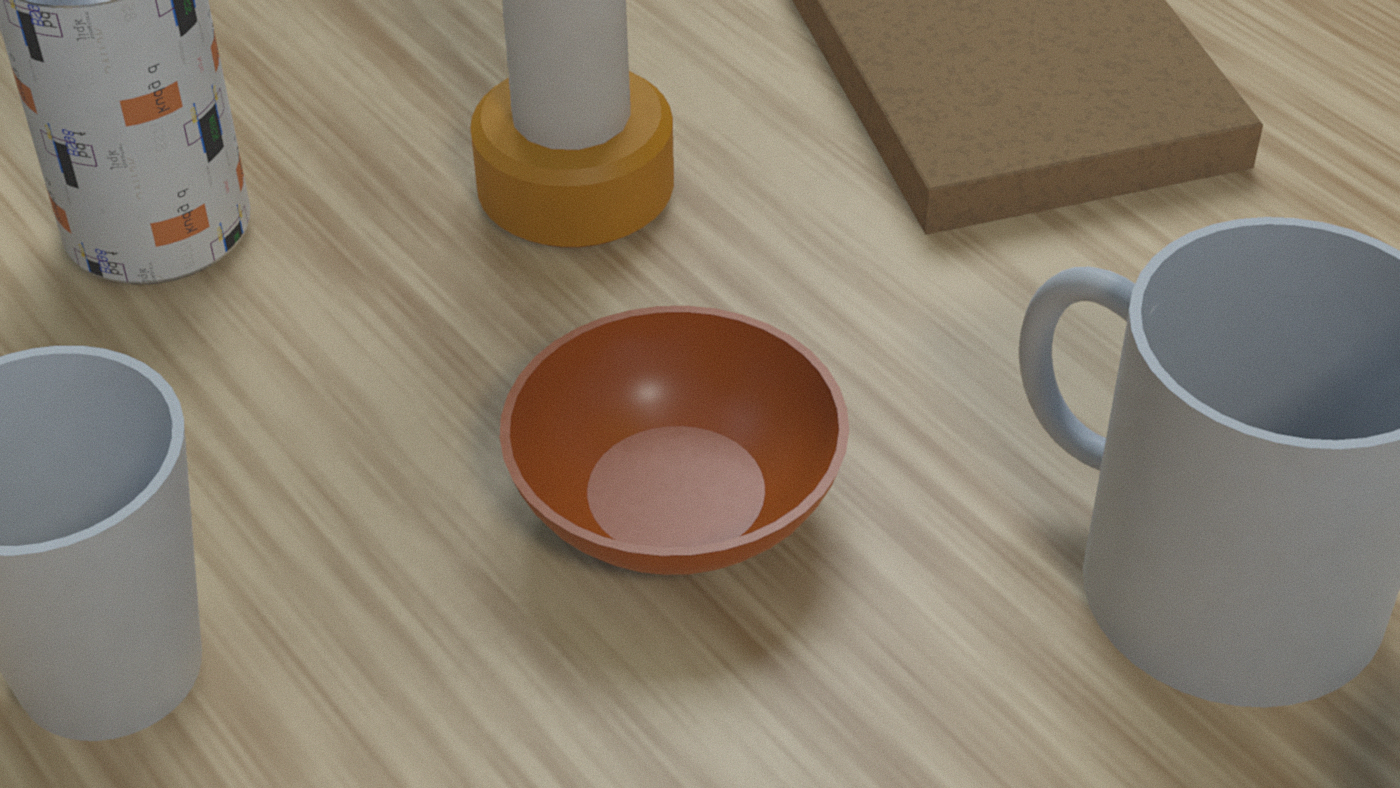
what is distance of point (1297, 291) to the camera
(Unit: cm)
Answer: 60.8 centimetres
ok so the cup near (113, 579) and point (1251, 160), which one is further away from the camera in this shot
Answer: point (1251, 160)
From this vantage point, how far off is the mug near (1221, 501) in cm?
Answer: 55.5 centimetres
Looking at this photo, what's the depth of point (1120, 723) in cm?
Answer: 60.2 centimetres
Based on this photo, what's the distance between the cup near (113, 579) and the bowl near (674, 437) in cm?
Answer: 19.5 centimetres
